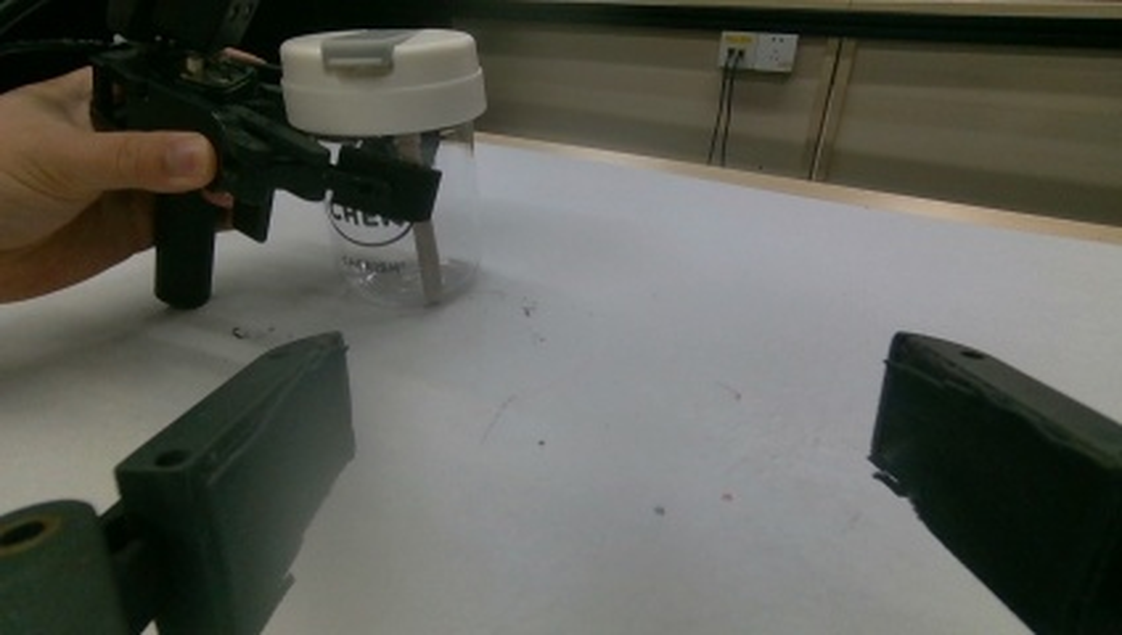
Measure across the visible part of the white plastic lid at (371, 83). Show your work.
Physical span ≈ 7.6 cm
Edges: (285, 86), (480, 80)
Span in the image = √((480 - 285)² + (86 - 80)²) = 195 px
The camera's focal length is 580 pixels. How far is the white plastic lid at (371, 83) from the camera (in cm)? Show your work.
Depth = focal length × physical span / span in the image = 580 × 7.6 / 195 = 22.6 cm
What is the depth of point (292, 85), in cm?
21.8
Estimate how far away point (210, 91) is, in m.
0.216
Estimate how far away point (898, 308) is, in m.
0.284
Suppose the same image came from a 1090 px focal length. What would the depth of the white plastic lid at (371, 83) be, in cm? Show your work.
Depth = focal length × physical span / span in the image = 1090 × 7.6 / 195 = 42.5 cm
